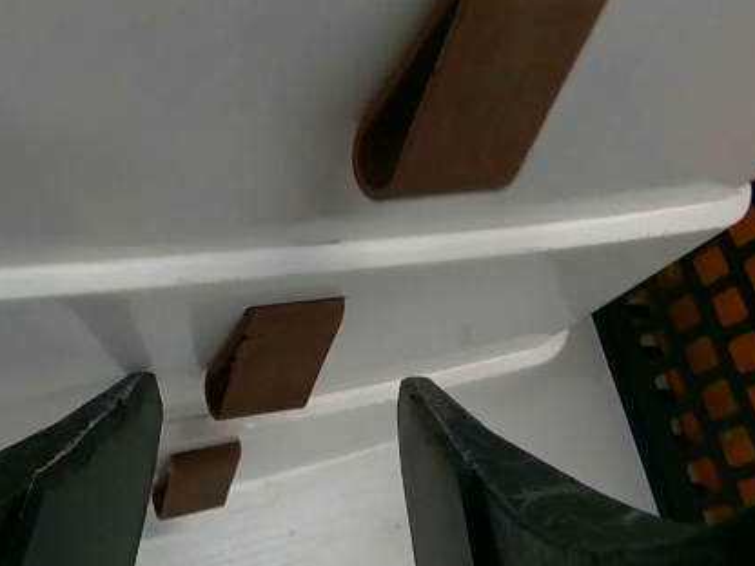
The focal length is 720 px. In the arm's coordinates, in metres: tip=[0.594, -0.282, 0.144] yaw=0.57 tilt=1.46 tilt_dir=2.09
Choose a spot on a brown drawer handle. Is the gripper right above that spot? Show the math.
Brown drawer handle: at (278, 354)
Spot straight below the gripper: (276, 391)
Error right in the image ≈ -0.003 m
Error up in the image ≈ 0.005 m
Image right, in the arm's axes = (cos(yaw), sin(yaw)) = (cos(0.57), sin(0.57)) = (0.842, 0.540)
Image up, in the arm's axes = (-sin(yaw), cos(yaw)) = (-0.540, 0.842)
Move = error right * image right + error up * image up = -0.003 * (0.842, 0.540) + 0.005 * (-0.540, 0.842) = (-0.005, 0.003) m
Target = tip + move = (0.594, -0.282) + (-0.005, 0.003) = (0.589, -0.279) m
Distance to move = sqrt((-0.005)^2 + 0.003^2) = 0.006 m
Lined up (within 0.02 m)? 0.006 < 0.02, so yes
